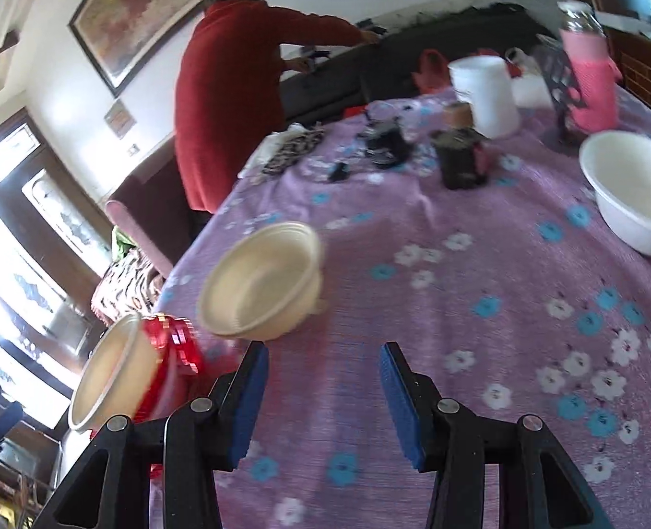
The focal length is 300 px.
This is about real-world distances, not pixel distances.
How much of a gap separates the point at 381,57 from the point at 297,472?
1498 millimetres

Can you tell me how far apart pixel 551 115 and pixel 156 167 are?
154.2 centimetres

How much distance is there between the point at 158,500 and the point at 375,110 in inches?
21.30

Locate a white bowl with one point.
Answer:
[648,194]

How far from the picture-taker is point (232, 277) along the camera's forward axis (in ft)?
1.094

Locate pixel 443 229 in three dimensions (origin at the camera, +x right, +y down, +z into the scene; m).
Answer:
(0.114, -0.034, 0.270)

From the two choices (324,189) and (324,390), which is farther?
(324,189)

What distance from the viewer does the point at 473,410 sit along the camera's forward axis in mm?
152

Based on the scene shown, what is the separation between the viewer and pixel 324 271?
0.308 meters

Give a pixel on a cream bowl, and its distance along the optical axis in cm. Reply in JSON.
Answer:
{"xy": [262, 283], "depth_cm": 34.4}

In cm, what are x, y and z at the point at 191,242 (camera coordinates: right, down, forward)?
(-70.5, -11.6, 143.9)

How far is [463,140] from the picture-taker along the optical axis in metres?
0.266

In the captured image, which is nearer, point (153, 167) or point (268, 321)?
point (268, 321)

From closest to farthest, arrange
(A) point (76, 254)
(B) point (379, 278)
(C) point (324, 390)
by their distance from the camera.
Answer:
(C) point (324, 390), (B) point (379, 278), (A) point (76, 254)

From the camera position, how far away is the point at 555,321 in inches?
6.30

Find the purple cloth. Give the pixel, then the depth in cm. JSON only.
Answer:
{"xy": [423, 324], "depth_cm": 21.4}

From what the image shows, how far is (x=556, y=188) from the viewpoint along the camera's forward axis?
8.70 inches

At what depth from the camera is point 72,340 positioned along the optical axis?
2.141m

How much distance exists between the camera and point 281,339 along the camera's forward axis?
10.61 inches

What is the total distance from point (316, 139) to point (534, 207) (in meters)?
0.483
